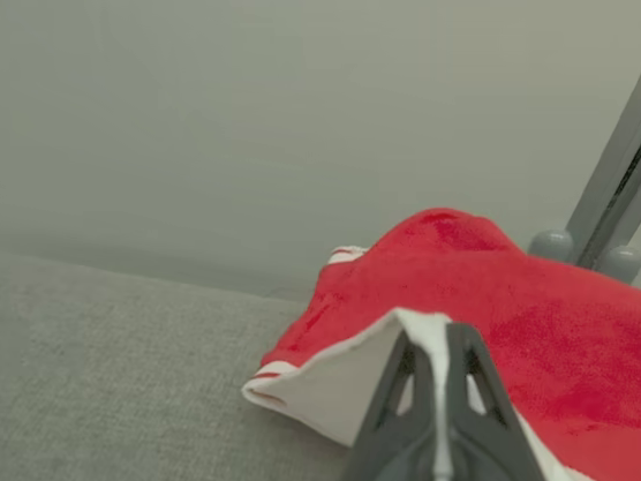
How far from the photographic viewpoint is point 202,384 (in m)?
0.180

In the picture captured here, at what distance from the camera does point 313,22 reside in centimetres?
40.0

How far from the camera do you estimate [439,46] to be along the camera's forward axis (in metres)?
0.394

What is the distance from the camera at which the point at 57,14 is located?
42.2 centimetres

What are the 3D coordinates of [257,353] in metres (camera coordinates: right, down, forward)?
(-0.020, 0.038, 0.196)

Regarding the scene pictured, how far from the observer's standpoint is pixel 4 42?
440 millimetres

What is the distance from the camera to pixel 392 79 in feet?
1.351

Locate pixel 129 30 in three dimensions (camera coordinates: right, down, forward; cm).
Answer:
(-12.1, -13.6, 42.1)

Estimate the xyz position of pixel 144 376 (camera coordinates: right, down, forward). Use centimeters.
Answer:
(-5.1, 4.1, 18.1)

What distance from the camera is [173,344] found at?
7.61 inches

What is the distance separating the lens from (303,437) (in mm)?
168

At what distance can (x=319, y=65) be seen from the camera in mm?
415
